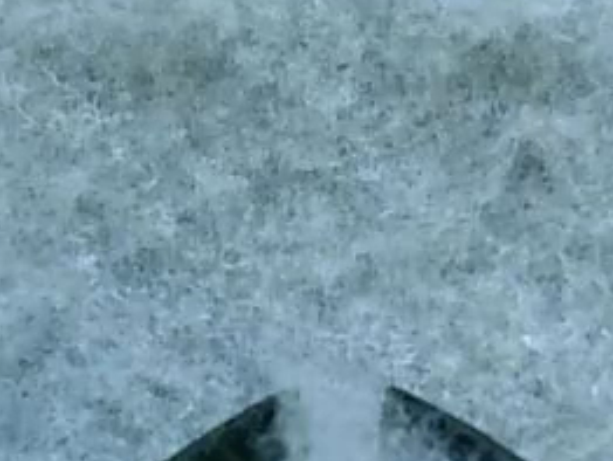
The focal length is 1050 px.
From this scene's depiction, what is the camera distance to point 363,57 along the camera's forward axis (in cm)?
13.9

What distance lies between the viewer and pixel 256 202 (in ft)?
0.453

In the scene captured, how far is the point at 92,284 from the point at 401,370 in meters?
0.042

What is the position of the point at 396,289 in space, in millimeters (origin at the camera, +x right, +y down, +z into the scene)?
(12, 8, 135)

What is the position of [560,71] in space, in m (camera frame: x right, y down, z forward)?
(0.033, -0.021, 0.136)

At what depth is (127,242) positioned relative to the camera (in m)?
0.139

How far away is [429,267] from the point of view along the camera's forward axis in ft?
0.443

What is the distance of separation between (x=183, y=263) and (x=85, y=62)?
0.030 m

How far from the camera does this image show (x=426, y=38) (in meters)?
0.139

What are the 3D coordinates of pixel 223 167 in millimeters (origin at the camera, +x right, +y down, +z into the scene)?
(-11, -8, 139)

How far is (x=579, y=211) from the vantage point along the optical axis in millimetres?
134

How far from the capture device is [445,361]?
0.134 metres

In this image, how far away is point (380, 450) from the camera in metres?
0.129

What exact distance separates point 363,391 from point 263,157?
0.109 feet

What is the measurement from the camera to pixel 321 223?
137 millimetres

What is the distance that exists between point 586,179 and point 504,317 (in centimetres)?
2.1

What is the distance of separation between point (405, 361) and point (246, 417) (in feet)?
0.071

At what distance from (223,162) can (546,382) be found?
50mm
